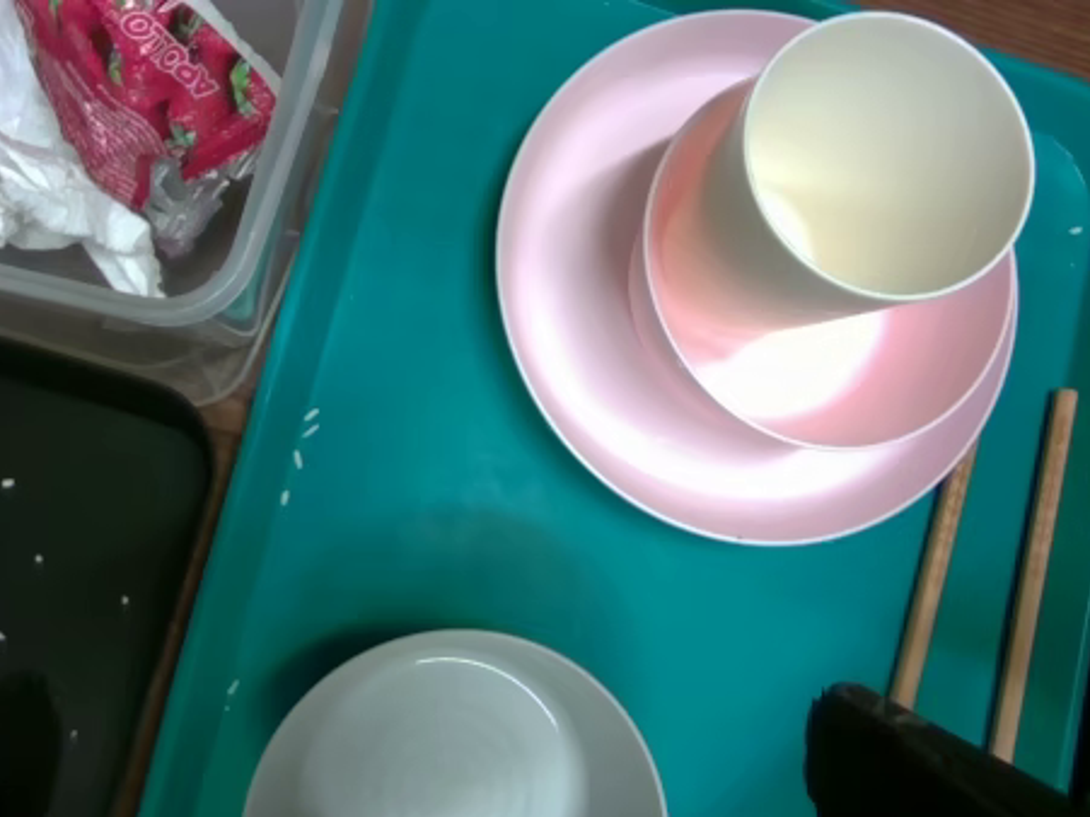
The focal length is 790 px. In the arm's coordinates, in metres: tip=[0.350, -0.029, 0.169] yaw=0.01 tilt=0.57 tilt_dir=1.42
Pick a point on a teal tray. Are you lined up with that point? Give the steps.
Teal tray: pixel (448, 528)
Going straight down, the gripper lands at: (380, 590)
Offset right in the image ≈ 0.022 m
Offset up in the image ≈ 0.022 m
Image right, in the arm's axes = (cos(yaw), sin(yaw)) = (cos(0.01), sin(0.01)) = (1.000, 0.010)
Image up, in the arm's axes = (-sin(yaw), cos(yaw)) = (-0.010, 1.000)
Move = offset right × image right + offset up × image up = 0.022 × (1.000, 0.010) + 0.022 × (-0.010, 1.000) = (0.022, 0.022) m
Target = tip + move = (0.350, -0.029) + (0.022, 0.022) = (0.372, -0.007) m
Length of the move = √(0.022² + 0.022²) = 0.031 m
Lined up (within 0.02 m)? 0.031 ≥ 0.02, so no
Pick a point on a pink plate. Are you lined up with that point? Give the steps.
Pink plate: pixel (755, 491)
Going straight down, the gripper lands at: (380, 590)
Offset right in the image ≈ 0.127 m
Offset up in the image ≈ 0.035 m
Image right, in the arm's axes = (cos(yaw), sin(yaw)) = (cos(0.01), sin(0.01)) = (1.000, 0.010)
Image up, in the arm's axes = (-sin(yaw), cos(yaw)) = (-0.010, 1.000)
Move = offset right × image right + offset up × image up = 0.127 × (1.000, 0.010) + 0.035 × (-0.010, 1.000) = (0.127, 0.036) m
Target = tip + move = (0.350, -0.029) + (0.127, 0.036) = (0.477, 0.007) m
Length of the move = √(0.127² + 0.036²) = 0.132 m
Lined up (within 0.02 m)? 0.132 ≥ 0.02, so no
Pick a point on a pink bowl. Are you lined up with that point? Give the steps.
Pink bowl: pixel (851, 383)
Going straight down, the gripper lands at: (380, 590)
Offset right in the image ≈ 0.166 m
Offset up in the image ≈ 0.074 m
Image right, in the arm's axes = (cos(yaw), sin(yaw)) = (cos(0.01), sin(0.01)) = (1.000, 0.010)
Image up, in the arm's axes = (-sin(yaw), cos(yaw)) = (-0.010, 1.000)
Move = offset right × image right + offset up × image up = 0.166 × (1.000, 0.010) + 0.074 × (-0.010, 1.000) = (0.165, 0.076) m
Target = tip + move = (0.350, -0.029) + (0.165, 0.076) = (0.515, 0.047) m
Length of the move = √(0.165² + 0.076²) = 0.182 m
Lined up (within 0.02 m)? 0.182 ≥ 0.02, so no
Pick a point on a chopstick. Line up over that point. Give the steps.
Chopstick: pixel (1067, 400)
Going straight down, the gripper lands at: (380, 590)
Offset right in the image ≈ 0.256 m
Offset up in the image ≈ 0.071 m
Image right, in the arm's axes = (cos(yaw), sin(yaw)) = (cos(0.01), sin(0.01)) = (1.000, 0.010)
Image up, in the arm's axes = (-sin(yaw), cos(yaw)) = (-0.010, 1.000)
Move = offset right × image right + offset up × image up = 0.256 × (1.000, 0.010) + 0.071 × (-0.010, 1.000) = (0.255, 0.074) m
Target = tip + move = (0.350, -0.029) + (0.255, 0.074) = (0.605, 0.045) m
Length of the move = √(0.255² + 0.074²) = 0.266 m
Lined up to begin with (within 0.02 m)? 0.266 ≥ 0.02, so no
